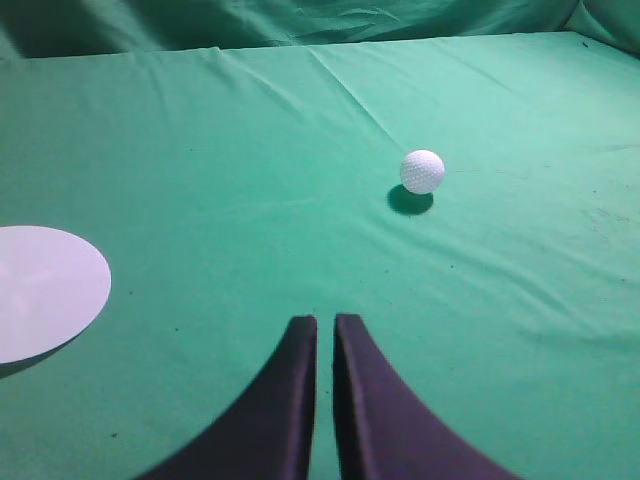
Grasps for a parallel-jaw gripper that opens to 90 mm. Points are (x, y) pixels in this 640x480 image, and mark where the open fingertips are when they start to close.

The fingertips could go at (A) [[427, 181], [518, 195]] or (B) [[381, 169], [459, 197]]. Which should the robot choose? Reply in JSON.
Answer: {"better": "B", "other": "finger_hits_object"}

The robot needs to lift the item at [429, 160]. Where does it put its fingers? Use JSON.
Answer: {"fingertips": [[387, 188], [447, 180]]}

